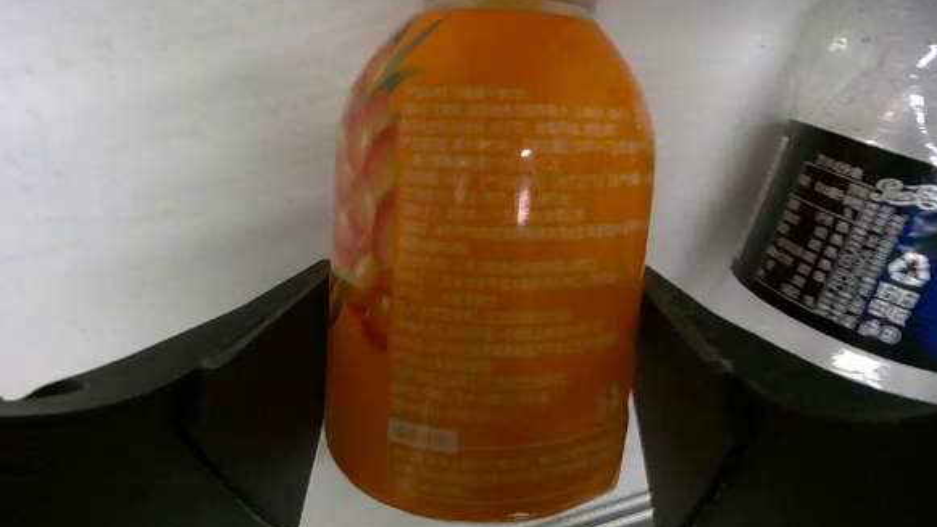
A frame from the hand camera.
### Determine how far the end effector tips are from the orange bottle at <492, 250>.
approximately 5.0 centimeters

